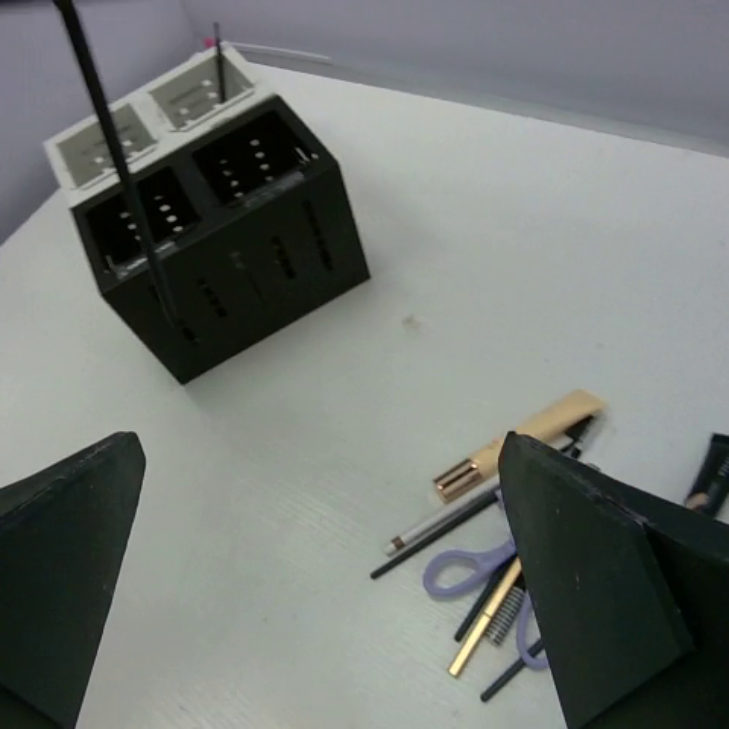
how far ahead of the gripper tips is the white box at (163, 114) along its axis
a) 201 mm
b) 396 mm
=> b
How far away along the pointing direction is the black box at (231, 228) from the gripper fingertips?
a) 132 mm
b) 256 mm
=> b
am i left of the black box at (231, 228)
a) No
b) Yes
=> a
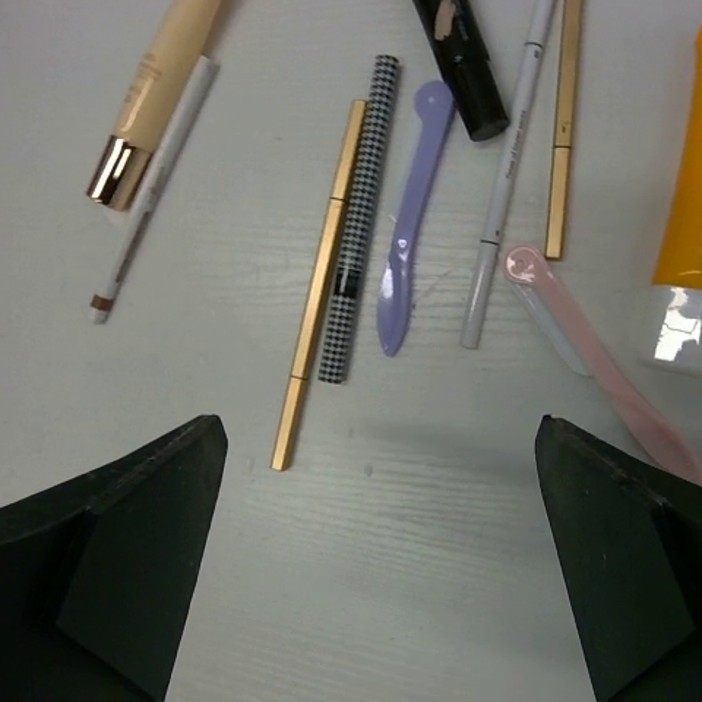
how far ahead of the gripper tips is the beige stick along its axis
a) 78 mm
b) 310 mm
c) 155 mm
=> c
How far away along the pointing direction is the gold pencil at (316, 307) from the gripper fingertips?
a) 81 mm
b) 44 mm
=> a
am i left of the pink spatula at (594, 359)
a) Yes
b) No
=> a
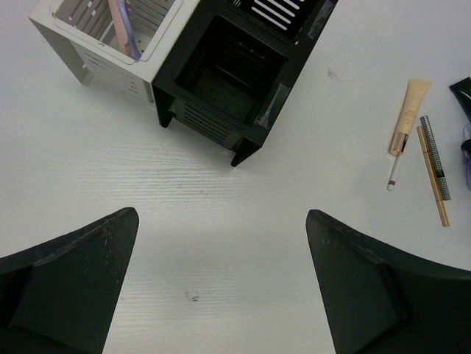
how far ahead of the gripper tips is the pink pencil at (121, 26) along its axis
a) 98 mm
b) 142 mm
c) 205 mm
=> c
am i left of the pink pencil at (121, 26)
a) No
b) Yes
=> a
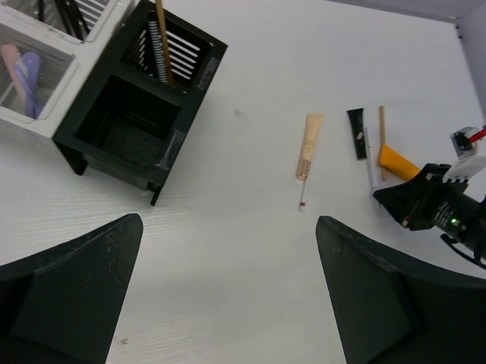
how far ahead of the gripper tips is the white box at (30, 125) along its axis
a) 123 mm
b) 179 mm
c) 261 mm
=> a
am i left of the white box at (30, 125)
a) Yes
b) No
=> b
